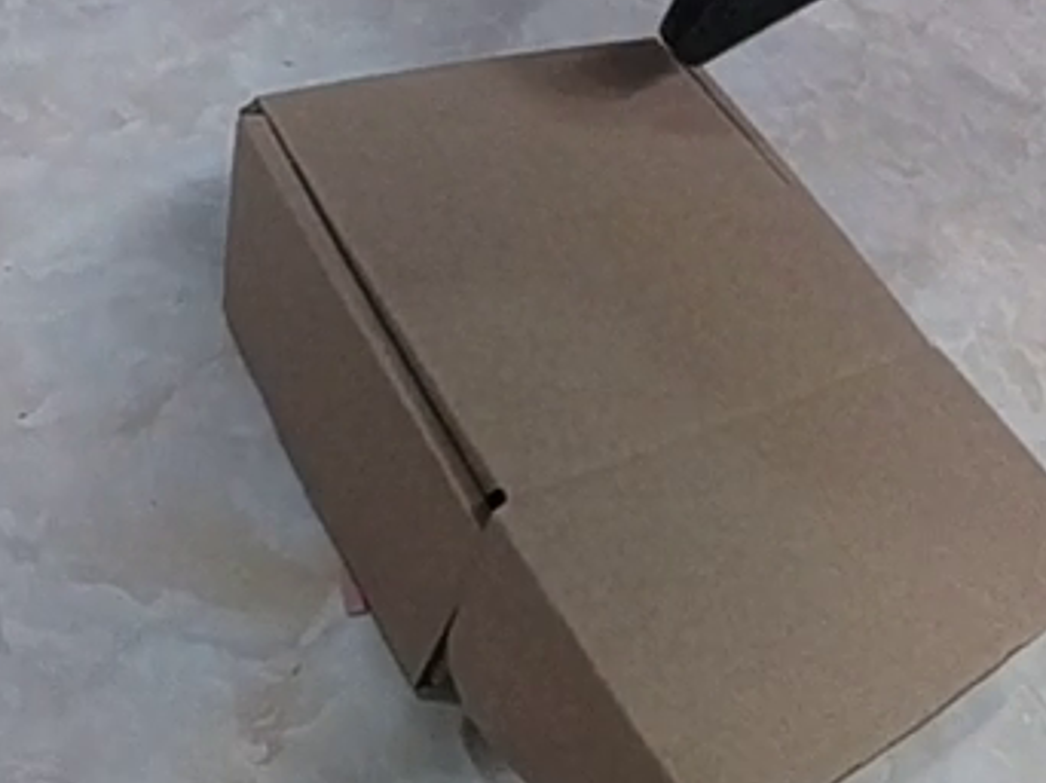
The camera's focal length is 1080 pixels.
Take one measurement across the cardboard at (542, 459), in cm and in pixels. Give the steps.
Actual size ≈ 12.2 cm
Opposite edges: (370, 606), (827, 218)
Size in the image = sqrt((827 - 370)^2 + (606 - 218)^2) = 599 px
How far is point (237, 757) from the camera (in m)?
0.193
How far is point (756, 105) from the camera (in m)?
0.348
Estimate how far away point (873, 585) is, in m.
0.168
